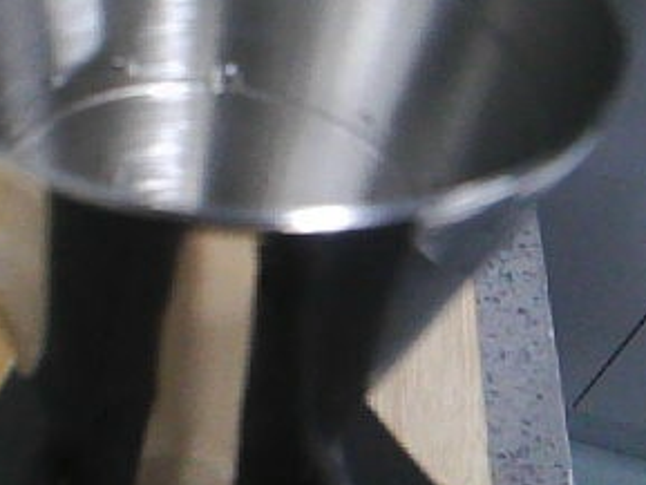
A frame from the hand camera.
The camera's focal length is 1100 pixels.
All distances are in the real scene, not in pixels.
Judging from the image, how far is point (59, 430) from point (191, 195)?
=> 45 millimetres.
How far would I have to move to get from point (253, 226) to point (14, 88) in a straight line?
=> 53 millimetres.
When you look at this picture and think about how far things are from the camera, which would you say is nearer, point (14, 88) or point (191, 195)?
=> Point (14, 88).
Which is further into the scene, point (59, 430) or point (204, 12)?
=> Point (204, 12).
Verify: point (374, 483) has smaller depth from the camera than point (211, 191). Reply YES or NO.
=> YES.
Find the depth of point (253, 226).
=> 55 millimetres.
